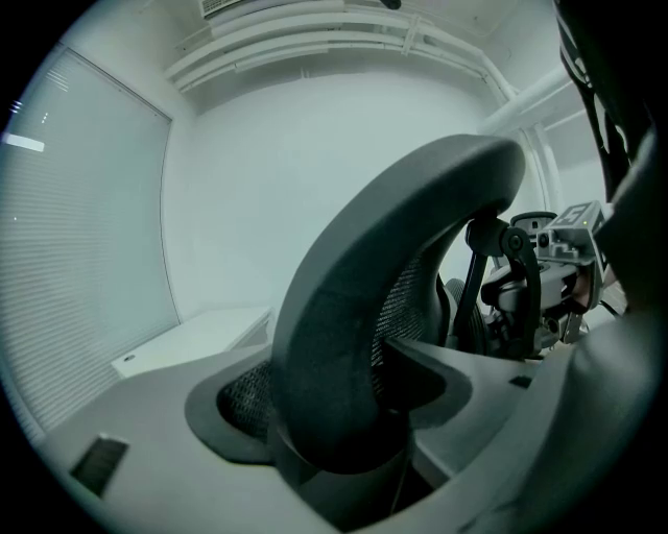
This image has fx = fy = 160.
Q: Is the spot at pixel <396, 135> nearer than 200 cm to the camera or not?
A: yes
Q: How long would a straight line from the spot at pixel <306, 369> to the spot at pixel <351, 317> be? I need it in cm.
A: 3.8
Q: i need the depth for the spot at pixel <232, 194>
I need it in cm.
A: 97.4
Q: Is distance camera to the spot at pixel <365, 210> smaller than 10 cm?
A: yes
